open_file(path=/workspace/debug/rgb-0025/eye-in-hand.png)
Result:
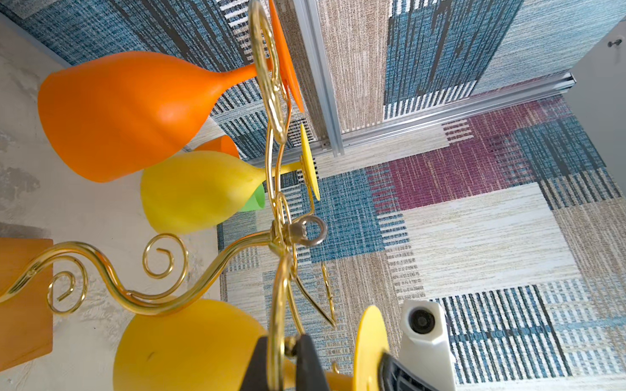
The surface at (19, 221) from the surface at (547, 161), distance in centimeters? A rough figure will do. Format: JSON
{"result_cm": 99}

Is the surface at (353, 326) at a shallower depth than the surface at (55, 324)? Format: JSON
{"result": false}

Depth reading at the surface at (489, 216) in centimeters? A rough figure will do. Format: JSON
{"result_cm": 72}

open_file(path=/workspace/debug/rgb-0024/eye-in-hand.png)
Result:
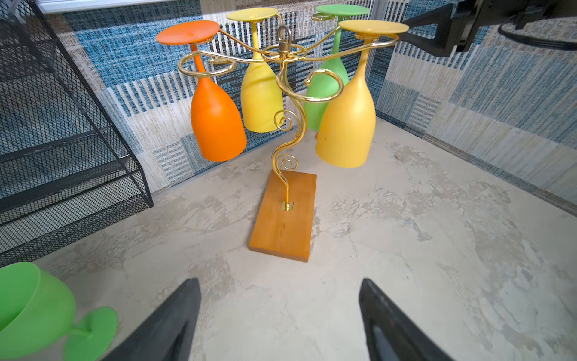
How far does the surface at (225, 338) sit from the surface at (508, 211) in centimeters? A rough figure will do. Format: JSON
{"result_cm": 66}

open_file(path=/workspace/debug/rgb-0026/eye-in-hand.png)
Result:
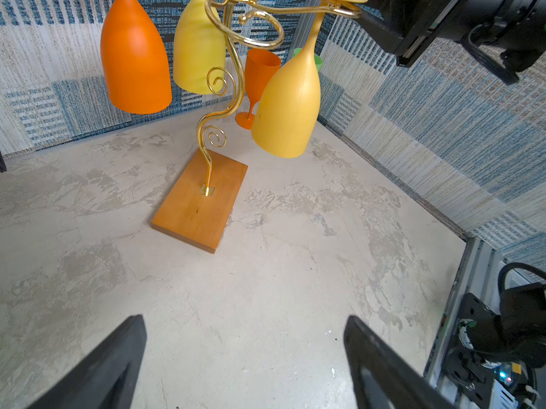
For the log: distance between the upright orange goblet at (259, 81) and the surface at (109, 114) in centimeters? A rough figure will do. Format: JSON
{"result_cm": 35}

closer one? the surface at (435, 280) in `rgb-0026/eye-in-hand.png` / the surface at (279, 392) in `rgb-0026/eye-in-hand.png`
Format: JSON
{"result": "surface at (279, 392) in `rgb-0026/eye-in-hand.png`"}

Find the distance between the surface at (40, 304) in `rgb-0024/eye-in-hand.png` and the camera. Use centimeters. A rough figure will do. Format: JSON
{"result_cm": 23}

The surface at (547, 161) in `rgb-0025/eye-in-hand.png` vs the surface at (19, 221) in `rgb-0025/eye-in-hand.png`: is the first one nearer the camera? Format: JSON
{"result": false}

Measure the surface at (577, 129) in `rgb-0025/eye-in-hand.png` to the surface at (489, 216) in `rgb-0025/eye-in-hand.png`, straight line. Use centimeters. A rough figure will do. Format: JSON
{"result_cm": 28}

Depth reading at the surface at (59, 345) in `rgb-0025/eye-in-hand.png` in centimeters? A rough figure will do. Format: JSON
{"result_cm": 32}

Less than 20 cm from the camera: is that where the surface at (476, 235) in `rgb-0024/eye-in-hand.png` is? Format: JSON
{"result": false}

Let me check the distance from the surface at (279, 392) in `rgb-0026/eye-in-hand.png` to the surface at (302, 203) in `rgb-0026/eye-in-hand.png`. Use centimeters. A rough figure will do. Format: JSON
{"result_cm": 33}

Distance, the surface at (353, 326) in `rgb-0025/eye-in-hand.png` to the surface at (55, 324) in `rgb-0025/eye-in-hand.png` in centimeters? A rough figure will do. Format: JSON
{"result_cm": 58}

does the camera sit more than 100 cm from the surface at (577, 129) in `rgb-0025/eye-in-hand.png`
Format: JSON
{"result": false}

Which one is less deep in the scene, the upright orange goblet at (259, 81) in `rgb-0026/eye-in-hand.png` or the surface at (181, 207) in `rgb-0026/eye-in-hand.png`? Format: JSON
{"result": "surface at (181, 207) in `rgb-0026/eye-in-hand.png`"}

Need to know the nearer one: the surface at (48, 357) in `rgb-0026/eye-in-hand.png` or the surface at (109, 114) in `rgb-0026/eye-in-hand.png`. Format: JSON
{"result": "surface at (48, 357) in `rgb-0026/eye-in-hand.png`"}

